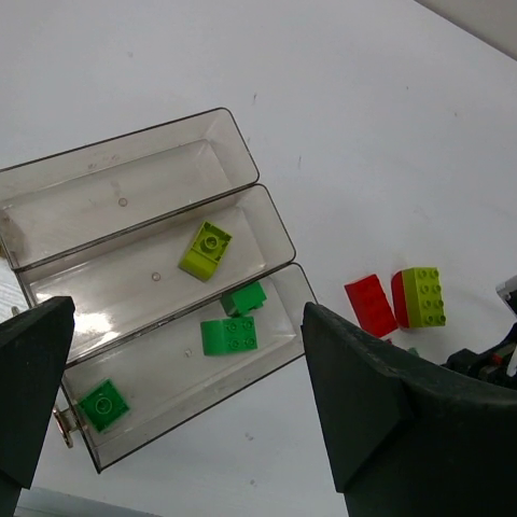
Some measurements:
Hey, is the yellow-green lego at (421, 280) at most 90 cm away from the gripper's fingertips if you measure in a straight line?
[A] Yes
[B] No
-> [A]
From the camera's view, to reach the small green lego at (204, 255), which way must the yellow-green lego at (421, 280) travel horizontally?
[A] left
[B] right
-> [A]
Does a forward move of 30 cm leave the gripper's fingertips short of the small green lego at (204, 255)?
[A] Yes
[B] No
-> [B]
